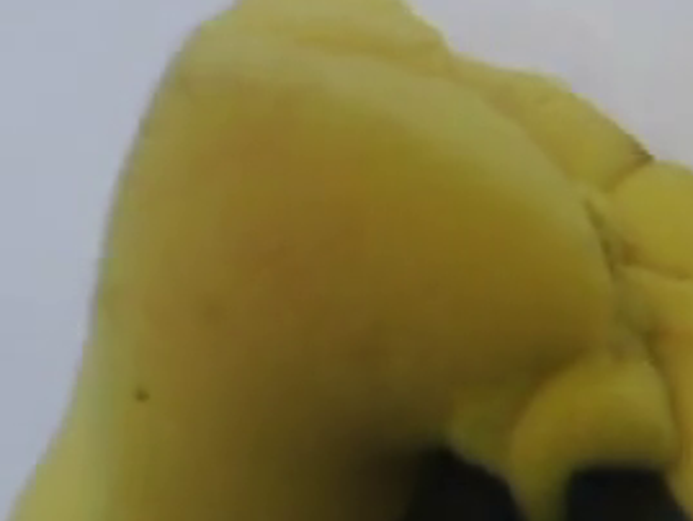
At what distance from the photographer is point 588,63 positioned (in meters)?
0.148

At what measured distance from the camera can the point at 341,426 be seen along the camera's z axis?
0.112m

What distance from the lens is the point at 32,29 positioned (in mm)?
210

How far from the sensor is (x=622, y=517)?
0.313 ft

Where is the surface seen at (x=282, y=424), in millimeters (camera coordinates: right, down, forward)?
(-5, 14, 112)

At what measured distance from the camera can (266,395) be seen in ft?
0.369

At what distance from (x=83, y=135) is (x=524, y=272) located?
112 millimetres

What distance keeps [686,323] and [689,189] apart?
0.061 ft

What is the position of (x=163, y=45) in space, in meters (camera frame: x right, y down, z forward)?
(-0.026, -0.032, 0.192)

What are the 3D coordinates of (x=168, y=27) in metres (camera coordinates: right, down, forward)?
(-0.026, -0.034, 0.191)

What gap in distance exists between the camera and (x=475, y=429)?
112 millimetres

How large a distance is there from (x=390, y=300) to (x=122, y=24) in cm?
10.0

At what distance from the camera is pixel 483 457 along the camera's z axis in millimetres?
108

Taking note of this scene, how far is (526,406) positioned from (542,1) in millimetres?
59

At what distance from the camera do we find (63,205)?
0.705ft

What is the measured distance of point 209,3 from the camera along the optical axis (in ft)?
0.605
